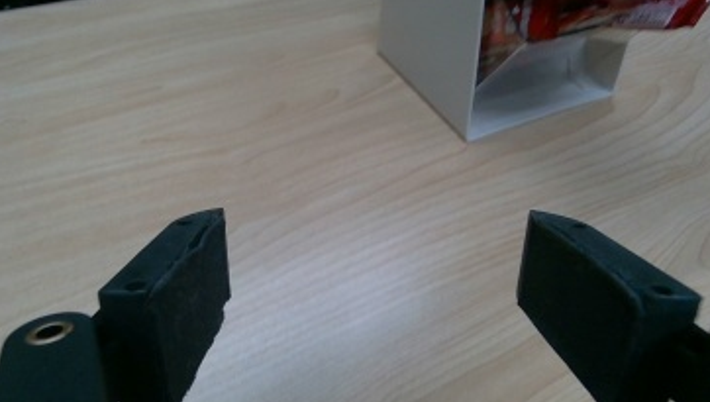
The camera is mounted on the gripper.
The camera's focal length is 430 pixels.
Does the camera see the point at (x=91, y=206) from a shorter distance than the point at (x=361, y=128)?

yes

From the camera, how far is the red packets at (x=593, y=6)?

The camera is separated from the red packets at (x=593, y=6) by 0.221 m.

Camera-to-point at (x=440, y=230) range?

The estimated depth of the point at (x=440, y=230) from the camera is 0.239 m.

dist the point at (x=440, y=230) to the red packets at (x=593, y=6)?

A string stretched from the point at (x=440, y=230) to the red packets at (x=593, y=6) would measure 0.136 m.

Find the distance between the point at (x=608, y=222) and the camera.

The camera is separated from the point at (x=608, y=222) by 0.251 m.

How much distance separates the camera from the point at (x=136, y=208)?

The distance from the camera to the point at (x=136, y=208) comes out to 0.236 m.

